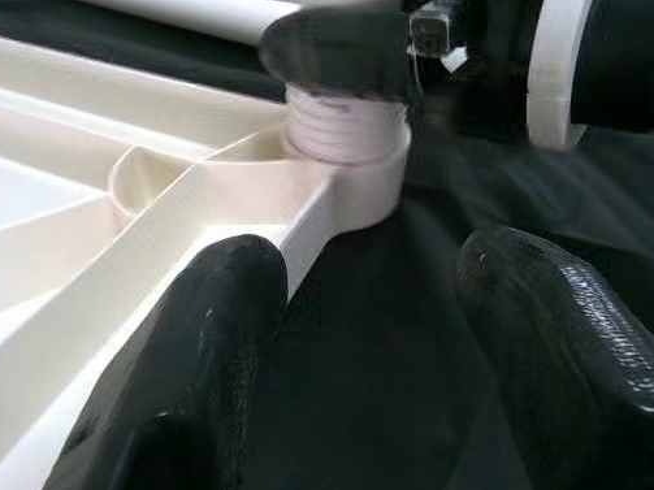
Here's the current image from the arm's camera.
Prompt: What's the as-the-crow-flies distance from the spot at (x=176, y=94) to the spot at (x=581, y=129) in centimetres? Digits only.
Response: 15.5

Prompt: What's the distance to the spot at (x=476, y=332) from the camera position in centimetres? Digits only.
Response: 9.4

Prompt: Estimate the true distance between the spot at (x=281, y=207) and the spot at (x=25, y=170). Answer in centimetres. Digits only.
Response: 11.3

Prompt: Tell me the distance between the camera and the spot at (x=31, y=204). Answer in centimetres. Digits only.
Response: 20.5

